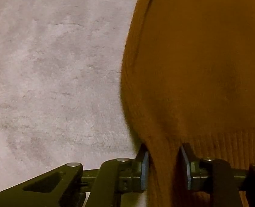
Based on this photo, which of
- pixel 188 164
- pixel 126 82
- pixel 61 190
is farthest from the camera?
pixel 126 82

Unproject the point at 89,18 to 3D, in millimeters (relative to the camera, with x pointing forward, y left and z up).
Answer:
(221, 41, 86)

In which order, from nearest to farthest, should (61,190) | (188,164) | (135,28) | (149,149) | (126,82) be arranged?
(61,190) < (188,164) < (149,149) < (126,82) < (135,28)

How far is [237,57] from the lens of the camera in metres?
0.170

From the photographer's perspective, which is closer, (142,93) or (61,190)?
(61,190)

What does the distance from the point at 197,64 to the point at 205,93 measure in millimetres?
26

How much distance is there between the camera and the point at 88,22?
220 millimetres

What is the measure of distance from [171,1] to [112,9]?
62 millimetres

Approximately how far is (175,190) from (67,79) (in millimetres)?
128

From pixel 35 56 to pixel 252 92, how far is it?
0.202 m

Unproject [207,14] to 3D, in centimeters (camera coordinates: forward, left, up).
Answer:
(19.1, -7.3, 8.3)

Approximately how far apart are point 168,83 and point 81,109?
7.4cm

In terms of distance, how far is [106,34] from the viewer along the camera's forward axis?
0.692 ft

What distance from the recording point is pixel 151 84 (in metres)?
0.173

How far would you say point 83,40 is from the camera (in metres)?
0.210

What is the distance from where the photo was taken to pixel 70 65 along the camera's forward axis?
20.1cm

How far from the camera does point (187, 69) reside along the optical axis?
0.573ft

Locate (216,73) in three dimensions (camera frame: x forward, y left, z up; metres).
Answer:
(0.170, -0.070, 0.024)

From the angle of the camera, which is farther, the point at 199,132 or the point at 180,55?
the point at 180,55

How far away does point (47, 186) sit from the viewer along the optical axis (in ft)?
0.289

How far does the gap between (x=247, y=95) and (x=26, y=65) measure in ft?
0.668

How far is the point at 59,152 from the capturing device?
17.8 cm
